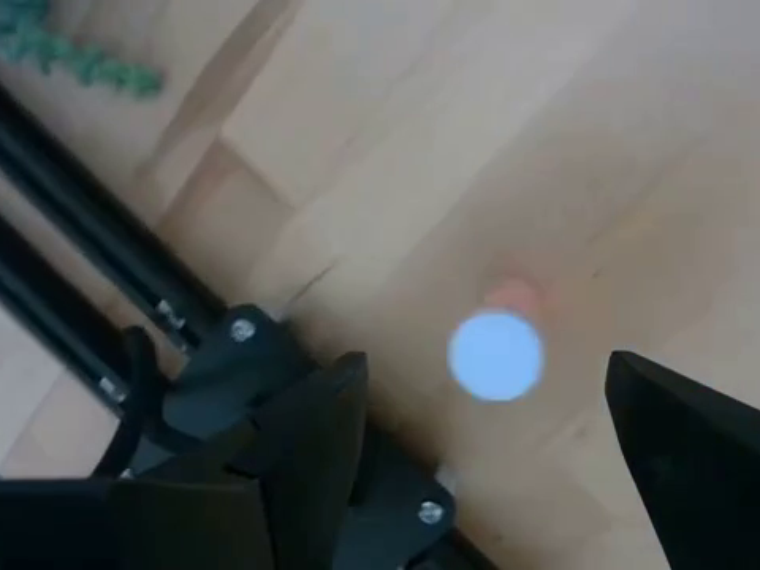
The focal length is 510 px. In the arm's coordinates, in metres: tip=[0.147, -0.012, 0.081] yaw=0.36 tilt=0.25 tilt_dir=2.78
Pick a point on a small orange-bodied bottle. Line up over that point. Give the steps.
Small orange-bodied bottle: at (499, 352)
Spot straight below the gripper: (499, 333)
Error right in the picture ≈ 0.000 m
Error up in the picture ≈ -0.006 m
Picture right, in the arm's axes = (cos(yaw), sin(yaw)) = (cos(0.36), sin(0.36)) = (0.936, 0.352)
Picture up, in the arm's axes = (-sin(yaw), cos(yaw)) = (-0.352, 0.936)
Move = error right · picture right + error up · picture up = 0.000 · (0.936, 0.352) + (-0.006) · (-0.352, 0.936) = (0.002, -0.006) m
Target = tip + move = (0.147, -0.012) + (0.002, -0.006) = (0.149, -0.018) m
Length of the move = √(0.002² + (-0.006)²) = 0.006 m
Lined up already (within 0.02 m)? 0.006 < 0.02, so yes
